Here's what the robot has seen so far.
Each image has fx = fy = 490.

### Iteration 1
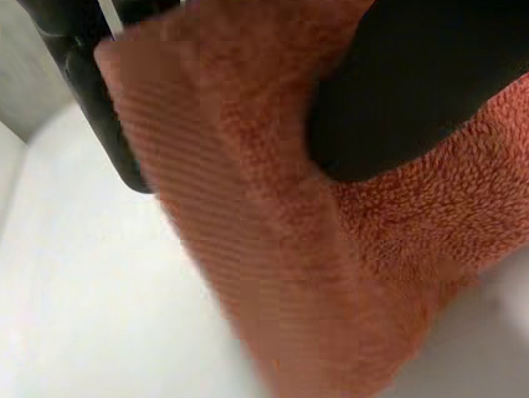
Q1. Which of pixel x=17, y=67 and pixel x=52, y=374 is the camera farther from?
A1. pixel x=17, y=67


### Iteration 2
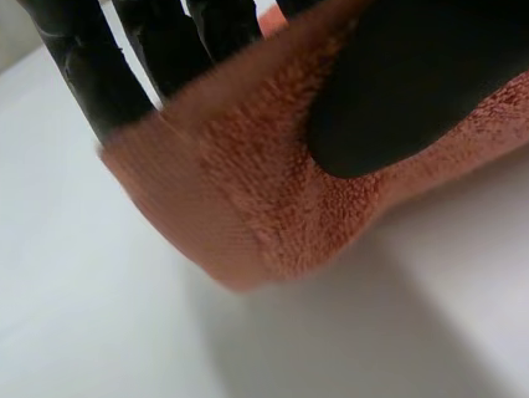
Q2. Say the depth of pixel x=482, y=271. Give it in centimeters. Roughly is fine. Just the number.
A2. 18

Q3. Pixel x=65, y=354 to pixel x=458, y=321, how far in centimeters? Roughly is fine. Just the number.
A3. 21

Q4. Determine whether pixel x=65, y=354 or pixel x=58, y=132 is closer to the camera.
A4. pixel x=65, y=354

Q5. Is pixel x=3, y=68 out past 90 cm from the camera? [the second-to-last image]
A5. no

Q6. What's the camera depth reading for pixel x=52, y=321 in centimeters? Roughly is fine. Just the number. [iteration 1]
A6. 32

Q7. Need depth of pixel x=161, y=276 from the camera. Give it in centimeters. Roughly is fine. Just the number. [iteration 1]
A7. 29

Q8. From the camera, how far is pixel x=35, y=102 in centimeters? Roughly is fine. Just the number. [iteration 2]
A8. 57

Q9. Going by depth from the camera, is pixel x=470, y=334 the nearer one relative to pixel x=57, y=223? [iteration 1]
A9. yes

